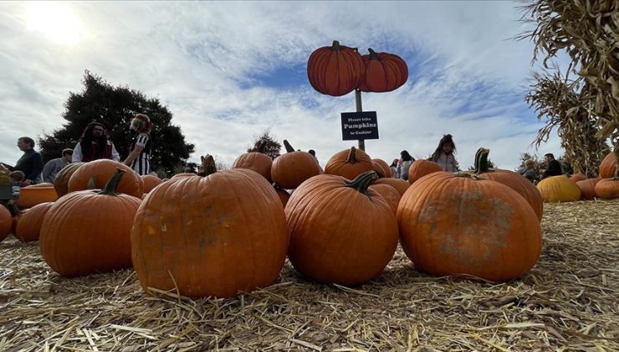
Question: Is the black sign board at 360,126 set back farther from the camera than the spot at pixel 248,271?
Answer: yes

Question: How far away does the pumpkin-shaped sign topper at 335,69 sit from the point where this was shot (metres)? Leave out the unit.
Answer: 4.91

Question: What is the true 3D distance from the black sign board at 360,126 to the pumpkin-shaped sign topper at 335,69 (metres)? Leave out the unit.
Answer: 0.87

